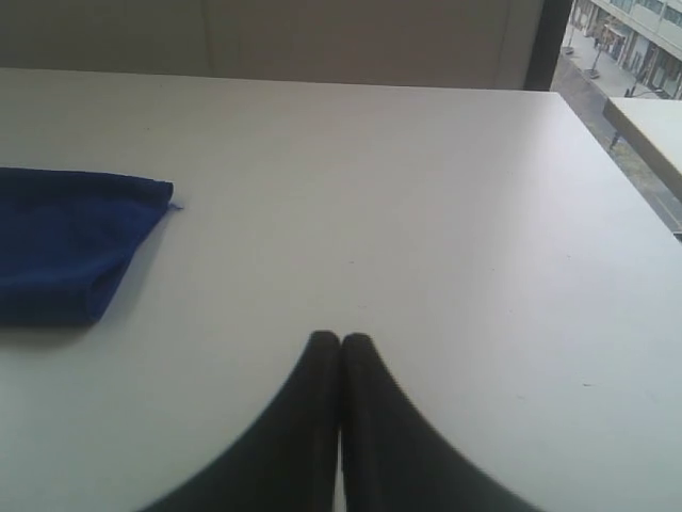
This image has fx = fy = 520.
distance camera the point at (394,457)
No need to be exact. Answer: Its depth is about 71 millimetres.
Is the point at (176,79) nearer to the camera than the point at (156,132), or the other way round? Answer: The point at (156,132) is the nearer one.
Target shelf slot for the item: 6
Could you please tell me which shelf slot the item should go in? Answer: The item should go in shelf slot 6.
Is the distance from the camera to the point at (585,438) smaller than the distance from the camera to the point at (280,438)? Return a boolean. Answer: False
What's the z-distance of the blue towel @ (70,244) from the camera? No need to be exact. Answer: 408 millimetres from the camera.
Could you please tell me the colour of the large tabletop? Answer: White or off-white
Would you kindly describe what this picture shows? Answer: A folded dark blue cloth lies at the left of a pale table, with dark gripper fingers at the bottom and another pale surface at the right.
